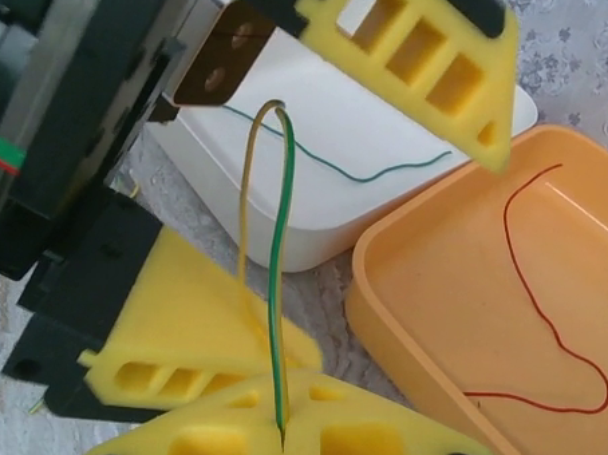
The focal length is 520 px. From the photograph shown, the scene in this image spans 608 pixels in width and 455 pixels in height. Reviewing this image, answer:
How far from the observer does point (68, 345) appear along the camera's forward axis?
109mm

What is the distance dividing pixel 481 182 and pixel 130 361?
1.460 feet

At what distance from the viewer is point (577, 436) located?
15.98 inches

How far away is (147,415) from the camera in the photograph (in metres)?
0.125

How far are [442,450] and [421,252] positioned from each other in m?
0.420

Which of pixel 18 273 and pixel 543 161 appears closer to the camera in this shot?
pixel 18 273

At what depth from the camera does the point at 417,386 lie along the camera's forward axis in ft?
1.168

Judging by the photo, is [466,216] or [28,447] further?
[466,216]

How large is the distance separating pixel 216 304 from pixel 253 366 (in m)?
0.020

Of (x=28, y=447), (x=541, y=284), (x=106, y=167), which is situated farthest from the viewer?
(x=541, y=284)

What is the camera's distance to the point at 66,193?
9.0cm

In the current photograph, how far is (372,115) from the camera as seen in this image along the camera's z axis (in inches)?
23.48

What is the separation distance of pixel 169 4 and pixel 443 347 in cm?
39.4

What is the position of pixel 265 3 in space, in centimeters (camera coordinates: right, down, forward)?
(-0.6, -3.4, 7.7)

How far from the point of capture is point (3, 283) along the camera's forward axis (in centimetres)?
36.8

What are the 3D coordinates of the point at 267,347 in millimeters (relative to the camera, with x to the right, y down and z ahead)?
(-10, 31, 138)

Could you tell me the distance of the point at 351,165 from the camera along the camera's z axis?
53.4 cm
